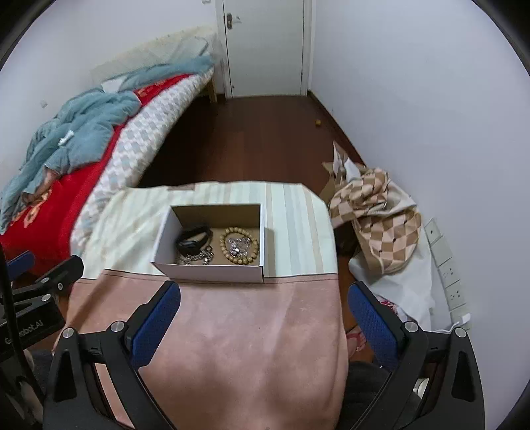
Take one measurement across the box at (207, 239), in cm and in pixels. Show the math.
Physical size: about 13.4 cm
Edge pixels: (207, 204), (207, 281)
Apparent size = 281 - 204 = 77 px
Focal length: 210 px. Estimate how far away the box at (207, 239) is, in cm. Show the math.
Depth = focal length * physical size / apparent size = 210 * 13.4 / 77 = 36.5 cm
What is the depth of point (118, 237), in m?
0.383
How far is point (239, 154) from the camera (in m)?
1.277
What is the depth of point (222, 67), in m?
1.625
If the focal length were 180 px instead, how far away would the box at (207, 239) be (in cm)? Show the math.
Depth = focal length * physical size / apparent size = 180 * 13.4 / 77 = 31.3 cm
